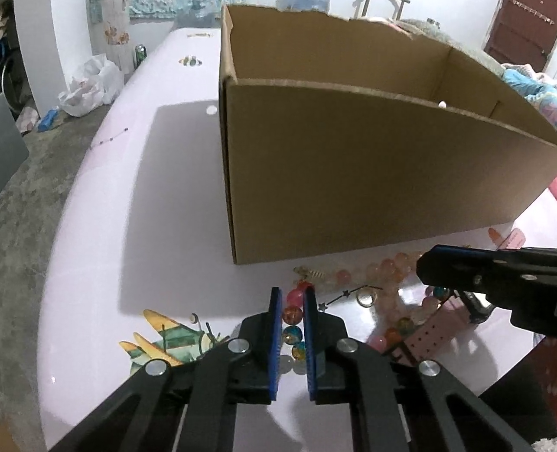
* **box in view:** yes
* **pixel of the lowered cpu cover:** no lowered cpu cover in this image
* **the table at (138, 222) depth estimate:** 7 inches
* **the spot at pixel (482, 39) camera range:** 68 inches
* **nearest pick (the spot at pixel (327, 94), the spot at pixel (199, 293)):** the spot at pixel (327, 94)
